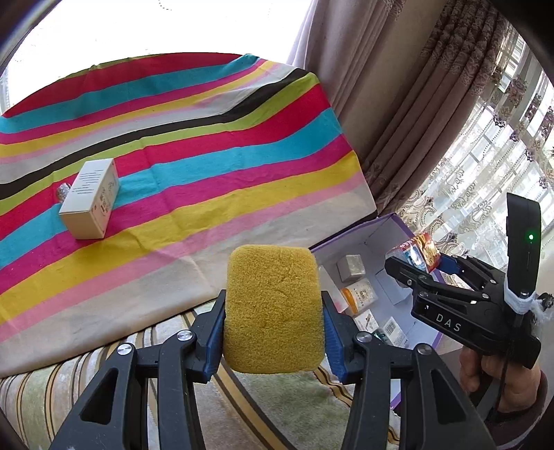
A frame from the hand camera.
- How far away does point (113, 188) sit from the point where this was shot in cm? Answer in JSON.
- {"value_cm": 22.2}
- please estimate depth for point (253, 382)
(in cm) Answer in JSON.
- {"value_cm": 11.6}
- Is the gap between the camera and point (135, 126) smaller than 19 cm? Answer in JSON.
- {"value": false}
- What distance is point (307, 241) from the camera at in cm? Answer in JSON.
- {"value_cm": 28.5}
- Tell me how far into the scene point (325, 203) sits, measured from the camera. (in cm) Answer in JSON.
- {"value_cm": 34.3}
